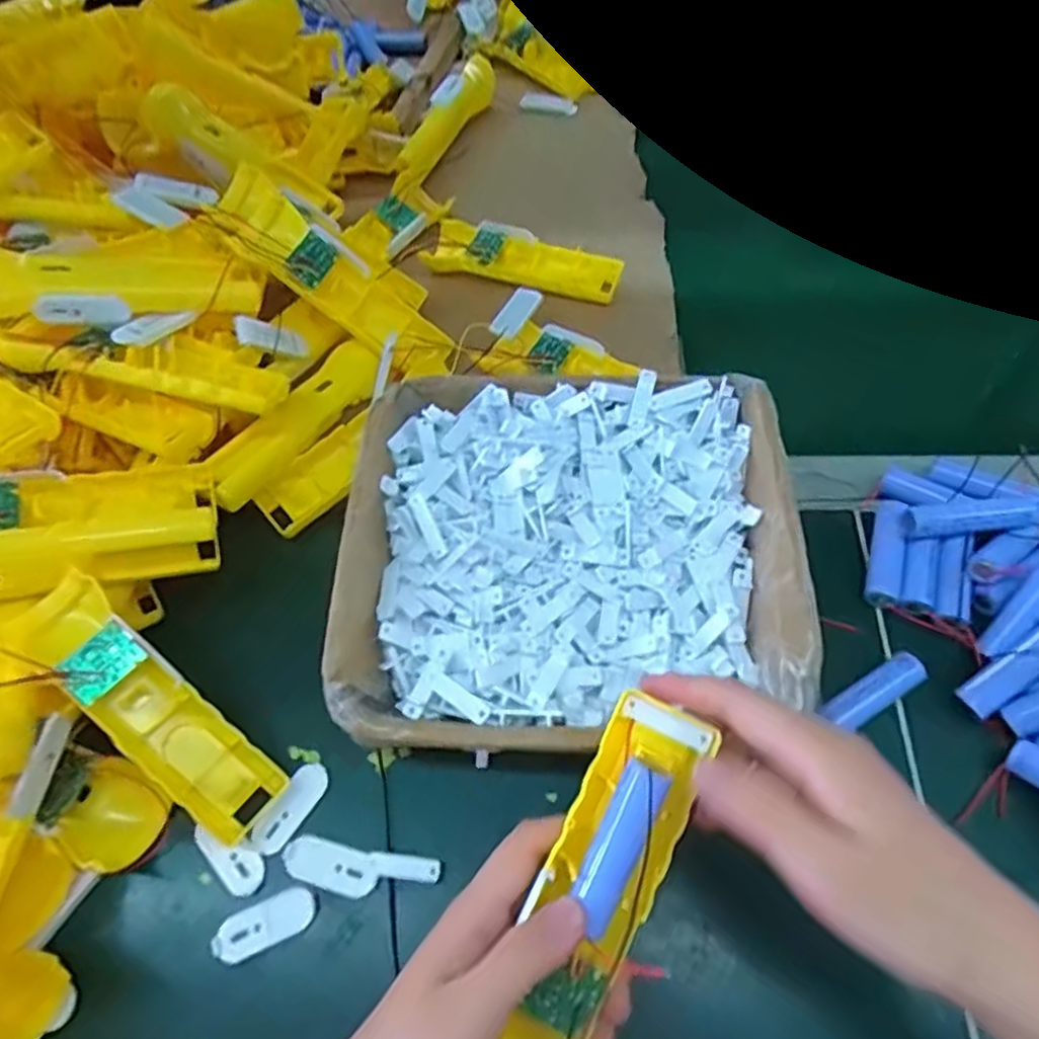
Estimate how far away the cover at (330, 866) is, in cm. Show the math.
Opposite edges: (283, 851), (377, 882)
Real size ≈ 5.1 cm
Apparent size = √((377 - 283)² + (882 - 851)²) = 99 px
Focal length ≈ 690 px
Depth = focal length · real size / apparent size = 690 · 5.1 / 99 = 35.5 cm
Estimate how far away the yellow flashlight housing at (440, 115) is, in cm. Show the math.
Opposite edges: (494, 70), (393, 186)
Real size ≈ 14.3 cm
Apparent size = √((494 - 393)² + (186 - 70)²) = 154 px
Depth = focal length · real size / apparent size = 690 · 14.3 / 154 = 64.1 cm
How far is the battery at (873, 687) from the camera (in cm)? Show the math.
Opposite edges: (832, 723), (919, 659)
Real size ≈ 5.7 cm
Apparent size = √((919 - 832)² + (723 - 659)²) = 108 px
Depth = focal length · real size / apparent size = 690 · 5.7 / 108 = 36.4 cm
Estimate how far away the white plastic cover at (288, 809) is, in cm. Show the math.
Opposite edges: (323, 765), (256, 851)
Real size ≈ 5.8 cm
Apparent size = √((323 - 256)² + (851 - 765)²) = 109 px
Depth = focal length · real size / apparent size = 690 · 5.8 / 109 = 36.7 cm
